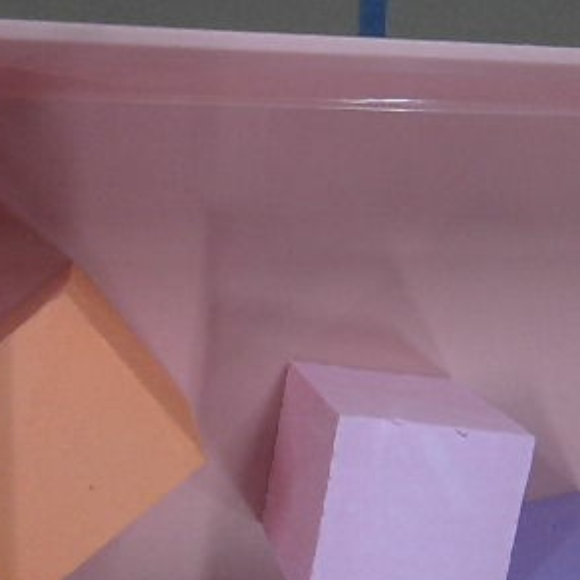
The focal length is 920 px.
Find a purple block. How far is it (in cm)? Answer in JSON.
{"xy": [400, 471], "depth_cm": 26.8}
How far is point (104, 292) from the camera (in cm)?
30.4
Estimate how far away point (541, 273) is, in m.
0.341
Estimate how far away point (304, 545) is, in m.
0.276
